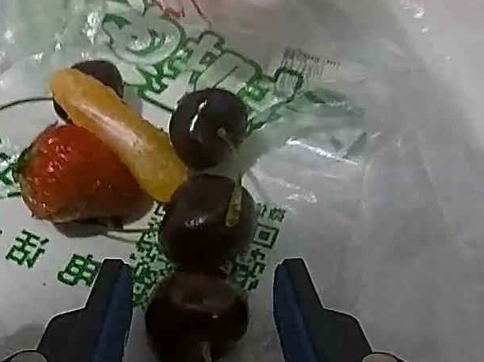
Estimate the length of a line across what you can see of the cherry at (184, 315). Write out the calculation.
Actual size ≈ 2.4 cm
Edges: (151, 293), (233, 348)
Size in the image = √((233 - 151)² + (348 - 293)²) = 99 px
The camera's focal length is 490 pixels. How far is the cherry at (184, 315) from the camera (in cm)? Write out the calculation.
Depth = focal length × actual size / size in the image = 490 × 2.4 / 99 = 11.9 cm
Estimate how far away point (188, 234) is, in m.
0.128
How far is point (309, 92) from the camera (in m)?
0.176
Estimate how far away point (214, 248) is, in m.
0.127
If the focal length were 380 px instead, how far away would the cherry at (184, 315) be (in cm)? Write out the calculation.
Depth = focal length × actual size / size in the image = 380 × 2.4 / 99 = 9.2 cm
